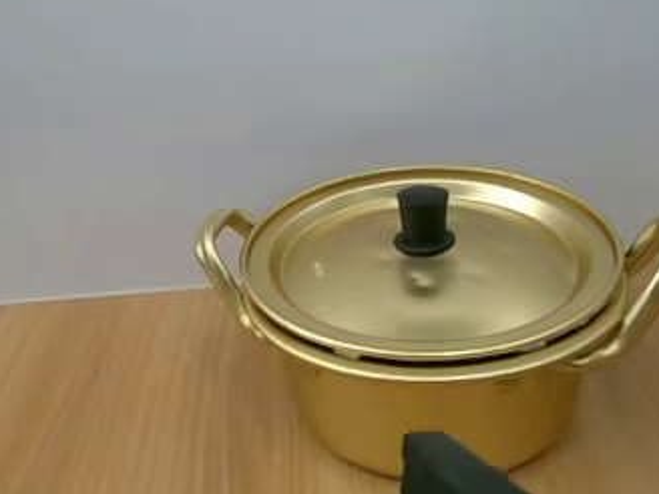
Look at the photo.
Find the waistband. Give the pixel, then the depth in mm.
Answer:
I can't see the waistband here.
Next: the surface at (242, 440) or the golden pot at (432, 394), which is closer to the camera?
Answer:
The golden pot at (432, 394) sits closer.
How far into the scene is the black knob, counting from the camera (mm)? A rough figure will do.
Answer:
Roughly 345 mm from the viewpoint.
